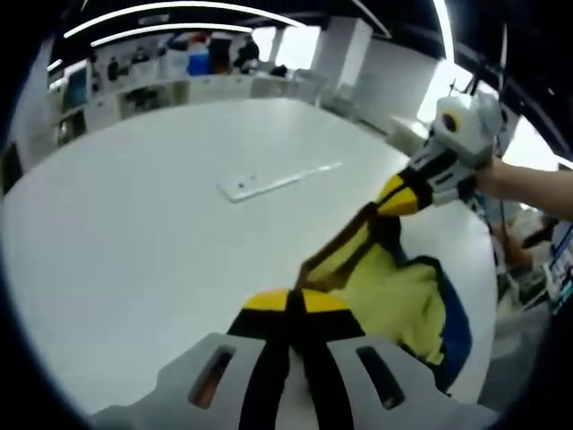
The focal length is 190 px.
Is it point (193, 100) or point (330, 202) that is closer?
point (330, 202)

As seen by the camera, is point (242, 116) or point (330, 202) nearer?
point (330, 202)

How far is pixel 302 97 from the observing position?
2109 mm

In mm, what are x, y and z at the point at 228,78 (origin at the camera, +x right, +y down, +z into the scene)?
(-713, -1437, 1632)

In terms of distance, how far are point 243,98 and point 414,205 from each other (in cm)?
232.0

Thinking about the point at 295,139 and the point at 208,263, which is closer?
the point at 208,263

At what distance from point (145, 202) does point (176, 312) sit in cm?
17.8

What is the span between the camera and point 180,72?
1.318 m

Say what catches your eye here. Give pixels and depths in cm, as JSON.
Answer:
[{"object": "white table", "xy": [134, 233], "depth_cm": 18.6}]

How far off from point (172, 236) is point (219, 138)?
0.299 metres

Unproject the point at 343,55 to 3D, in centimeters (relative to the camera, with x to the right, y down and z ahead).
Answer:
(101.2, -316.7, 284.6)

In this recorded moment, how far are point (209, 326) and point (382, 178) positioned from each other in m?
0.484

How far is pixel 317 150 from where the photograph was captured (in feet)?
1.579

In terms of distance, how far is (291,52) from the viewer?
3772 mm

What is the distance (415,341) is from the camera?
0.125 meters

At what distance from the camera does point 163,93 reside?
266.9 centimetres

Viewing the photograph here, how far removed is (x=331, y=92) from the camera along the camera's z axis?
2801mm

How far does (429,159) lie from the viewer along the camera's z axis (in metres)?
0.184
